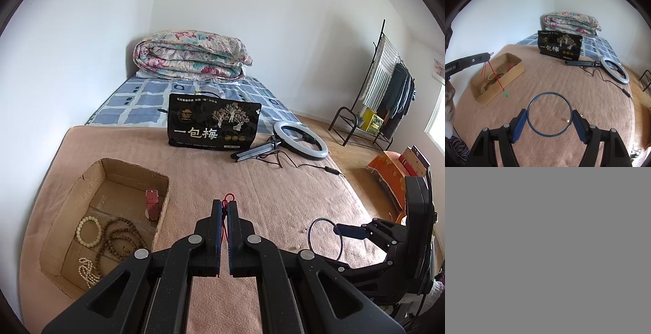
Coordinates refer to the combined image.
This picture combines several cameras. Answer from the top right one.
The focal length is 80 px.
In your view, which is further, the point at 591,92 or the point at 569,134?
the point at 591,92

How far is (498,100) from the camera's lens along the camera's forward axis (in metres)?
0.269

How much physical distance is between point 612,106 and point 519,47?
672mm

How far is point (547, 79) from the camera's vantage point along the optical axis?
12.90 inches

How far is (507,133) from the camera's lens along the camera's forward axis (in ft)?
0.204

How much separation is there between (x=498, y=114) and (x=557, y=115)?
209mm

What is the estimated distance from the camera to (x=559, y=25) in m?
0.760

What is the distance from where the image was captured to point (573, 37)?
0.979 feet

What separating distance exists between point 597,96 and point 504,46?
73.5 cm

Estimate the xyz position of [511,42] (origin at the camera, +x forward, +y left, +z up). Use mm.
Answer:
(572, 342, 431)

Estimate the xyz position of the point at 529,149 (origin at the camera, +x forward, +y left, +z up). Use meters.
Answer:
(0.176, 0.054, -0.175)

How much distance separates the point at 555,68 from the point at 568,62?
73 mm

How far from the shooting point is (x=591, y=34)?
0.714 meters

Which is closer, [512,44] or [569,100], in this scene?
[569,100]

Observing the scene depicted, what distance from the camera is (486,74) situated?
325 millimetres

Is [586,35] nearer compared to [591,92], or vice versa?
[591,92]

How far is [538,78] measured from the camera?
33.1 cm
